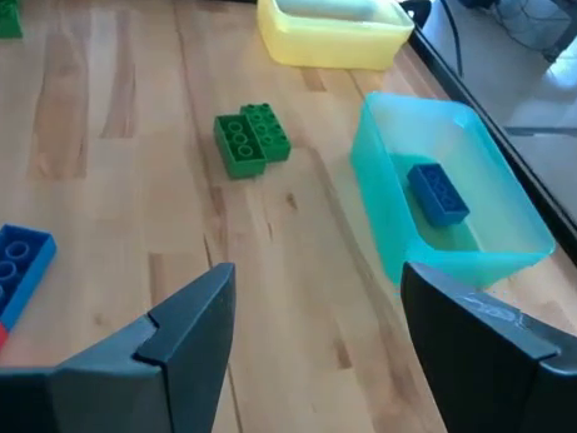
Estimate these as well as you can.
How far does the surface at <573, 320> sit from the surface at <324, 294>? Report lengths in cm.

Around 23.3 centimetres.

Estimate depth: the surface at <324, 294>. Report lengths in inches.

About 12.6 inches from the camera.

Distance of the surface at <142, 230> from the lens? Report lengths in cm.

Its depth is about 31.9 centimetres.

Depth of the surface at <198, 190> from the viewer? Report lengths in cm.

I'd say 35.6 centimetres.

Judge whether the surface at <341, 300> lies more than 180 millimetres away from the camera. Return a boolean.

true

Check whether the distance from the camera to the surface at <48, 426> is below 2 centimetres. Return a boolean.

false

